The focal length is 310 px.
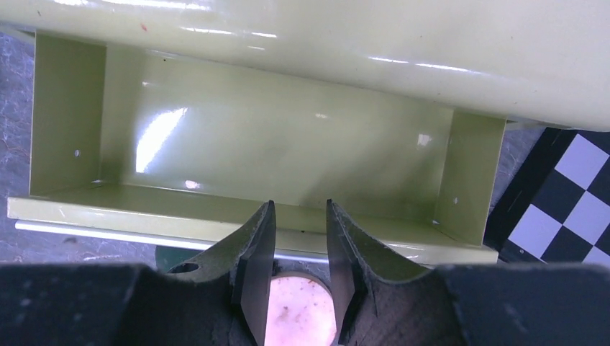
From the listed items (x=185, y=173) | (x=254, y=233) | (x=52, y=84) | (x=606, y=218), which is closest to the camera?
(x=254, y=233)

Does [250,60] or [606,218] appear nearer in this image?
[250,60]

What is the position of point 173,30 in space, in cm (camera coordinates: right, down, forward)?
(-4.3, -4.8, 10.3)

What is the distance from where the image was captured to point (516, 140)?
0.976 ft

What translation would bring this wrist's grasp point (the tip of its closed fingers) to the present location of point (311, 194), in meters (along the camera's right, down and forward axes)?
(0.007, -0.003, 0.055)

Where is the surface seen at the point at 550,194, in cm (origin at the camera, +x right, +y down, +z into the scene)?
(21.3, 1.8, 26.5)

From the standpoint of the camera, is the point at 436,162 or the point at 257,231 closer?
the point at 257,231

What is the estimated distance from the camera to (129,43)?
4.31 inches

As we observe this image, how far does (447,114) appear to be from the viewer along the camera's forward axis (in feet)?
0.676

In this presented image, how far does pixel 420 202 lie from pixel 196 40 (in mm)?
173

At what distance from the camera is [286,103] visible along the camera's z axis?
0.194 m

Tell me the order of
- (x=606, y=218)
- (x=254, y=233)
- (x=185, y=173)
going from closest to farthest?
(x=254, y=233) < (x=185, y=173) < (x=606, y=218)

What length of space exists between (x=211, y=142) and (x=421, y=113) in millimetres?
137

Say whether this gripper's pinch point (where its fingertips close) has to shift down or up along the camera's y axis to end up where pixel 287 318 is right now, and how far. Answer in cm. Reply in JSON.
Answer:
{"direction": "down", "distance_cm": 11.7}

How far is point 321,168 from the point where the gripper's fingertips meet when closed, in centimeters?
5.8

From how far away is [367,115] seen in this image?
0.198 meters

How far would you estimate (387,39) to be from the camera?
4.07 inches

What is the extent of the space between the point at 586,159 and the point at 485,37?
24.6 centimetres

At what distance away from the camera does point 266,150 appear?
0.199 metres

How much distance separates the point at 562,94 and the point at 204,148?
0.586ft

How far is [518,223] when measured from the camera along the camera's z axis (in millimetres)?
265

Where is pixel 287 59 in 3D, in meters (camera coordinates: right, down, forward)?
(-0.006, -0.040, 0.108)

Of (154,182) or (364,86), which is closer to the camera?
(364,86)

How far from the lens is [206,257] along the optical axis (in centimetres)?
8.2

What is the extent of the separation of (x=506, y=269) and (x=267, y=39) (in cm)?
9.6

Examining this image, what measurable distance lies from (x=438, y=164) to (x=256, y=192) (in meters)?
0.124

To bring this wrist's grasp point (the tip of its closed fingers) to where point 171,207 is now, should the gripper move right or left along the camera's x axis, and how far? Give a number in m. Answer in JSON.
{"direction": "left", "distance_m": 0.071}
